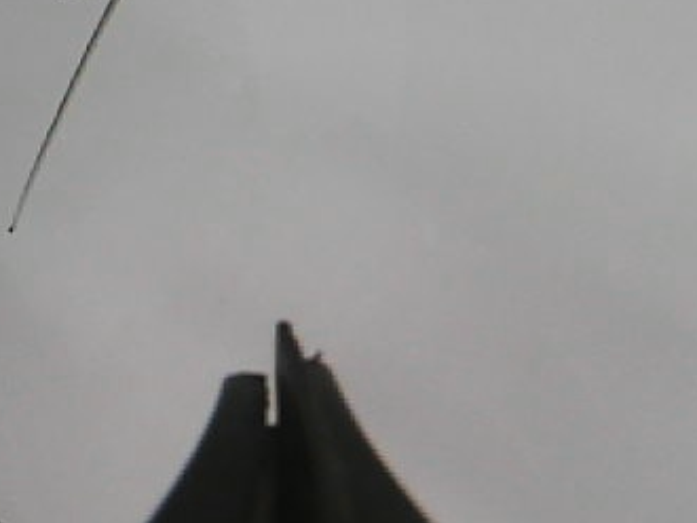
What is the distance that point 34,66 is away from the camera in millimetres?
416

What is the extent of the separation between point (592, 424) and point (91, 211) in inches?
8.00

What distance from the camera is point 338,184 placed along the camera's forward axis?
14.60 inches

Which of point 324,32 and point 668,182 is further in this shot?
point 324,32

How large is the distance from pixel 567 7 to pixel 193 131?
5.67 inches

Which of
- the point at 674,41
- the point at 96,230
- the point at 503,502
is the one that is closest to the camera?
the point at 674,41

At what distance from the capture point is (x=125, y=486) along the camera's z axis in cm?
40.8

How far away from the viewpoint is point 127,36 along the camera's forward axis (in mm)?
400

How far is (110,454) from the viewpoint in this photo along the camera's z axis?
16.13 inches

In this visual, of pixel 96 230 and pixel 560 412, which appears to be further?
pixel 96 230

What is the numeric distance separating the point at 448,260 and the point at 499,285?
0.062 ft

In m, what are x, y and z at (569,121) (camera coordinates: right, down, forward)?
(0.071, -0.046, 0.341)

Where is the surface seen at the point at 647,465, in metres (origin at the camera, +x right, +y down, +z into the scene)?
(0.091, 0.062, 0.336)

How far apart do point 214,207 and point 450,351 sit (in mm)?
103

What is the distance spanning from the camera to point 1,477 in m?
0.431

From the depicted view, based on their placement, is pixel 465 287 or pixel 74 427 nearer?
pixel 465 287

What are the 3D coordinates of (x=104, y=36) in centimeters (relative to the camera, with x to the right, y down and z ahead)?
(-9.7, -9.0, 40.4)

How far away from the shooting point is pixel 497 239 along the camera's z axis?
13.82 inches

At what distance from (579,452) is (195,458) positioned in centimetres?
26.8

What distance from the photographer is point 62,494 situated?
41.9 centimetres

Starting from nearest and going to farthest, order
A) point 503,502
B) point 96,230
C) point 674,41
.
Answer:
point 674,41
point 503,502
point 96,230

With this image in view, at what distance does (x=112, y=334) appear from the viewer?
407mm

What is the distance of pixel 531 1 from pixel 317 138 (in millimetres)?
88
